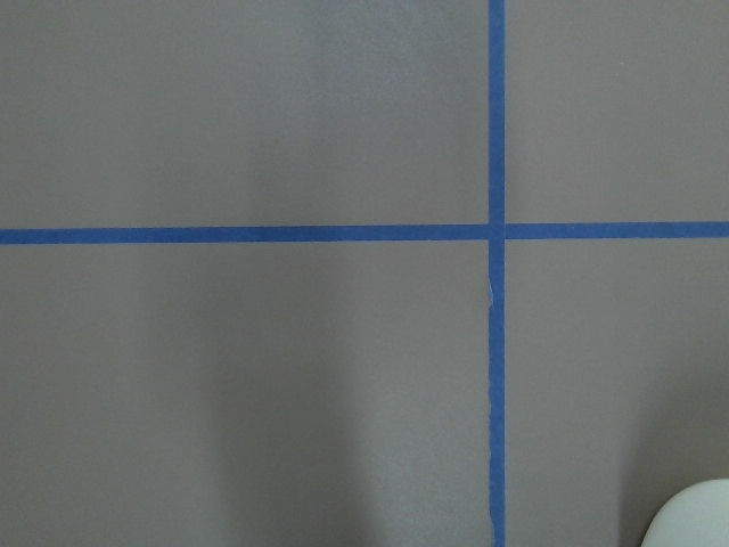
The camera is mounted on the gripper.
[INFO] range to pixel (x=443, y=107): 0.331 m.
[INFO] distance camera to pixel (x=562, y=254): 0.331 m.
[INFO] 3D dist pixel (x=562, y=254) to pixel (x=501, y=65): 0.124 m.
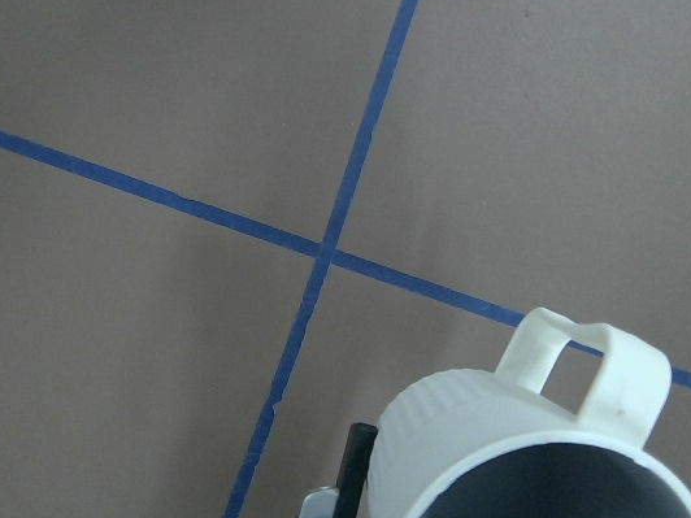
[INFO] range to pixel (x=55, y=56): 0.371 m.
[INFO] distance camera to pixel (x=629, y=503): 0.198 m.
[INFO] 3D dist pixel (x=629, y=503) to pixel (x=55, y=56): 0.382 m.
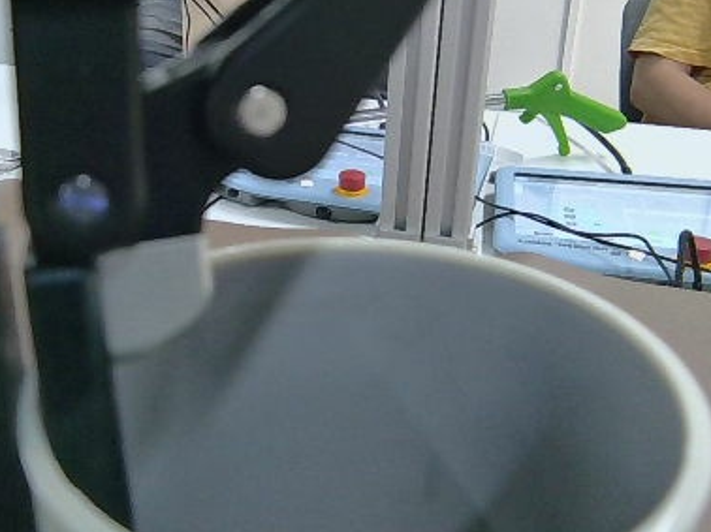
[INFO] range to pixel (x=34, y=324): 0.092 m.
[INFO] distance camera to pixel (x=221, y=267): 0.145 m.
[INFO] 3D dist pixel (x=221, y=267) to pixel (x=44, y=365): 0.054 m.
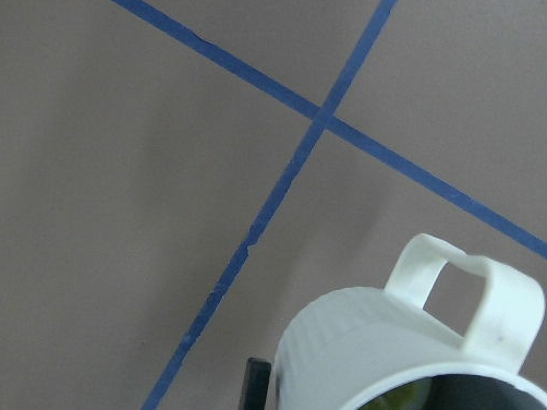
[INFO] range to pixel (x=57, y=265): 0.349 m.
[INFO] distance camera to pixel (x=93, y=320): 0.358 m.
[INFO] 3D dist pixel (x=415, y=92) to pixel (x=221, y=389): 0.254 m.
